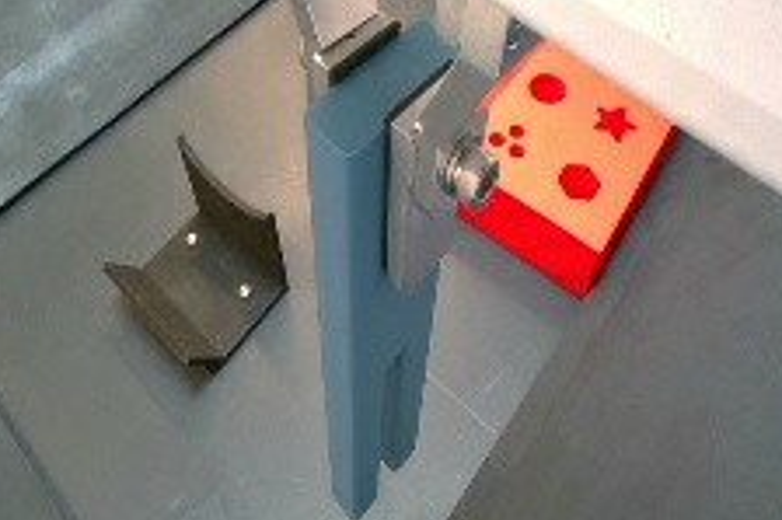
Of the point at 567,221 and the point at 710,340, the point at 710,340 is higher.
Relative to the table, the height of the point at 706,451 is 5 inches.
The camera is 15 inches above the table.
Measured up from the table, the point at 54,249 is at 0 inches.
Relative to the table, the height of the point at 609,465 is 3 inches.
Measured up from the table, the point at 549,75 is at 2 inches.
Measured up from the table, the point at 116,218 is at 0 inches.
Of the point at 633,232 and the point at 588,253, the point at 633,232 is lower.
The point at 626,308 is 2 inches above the table.
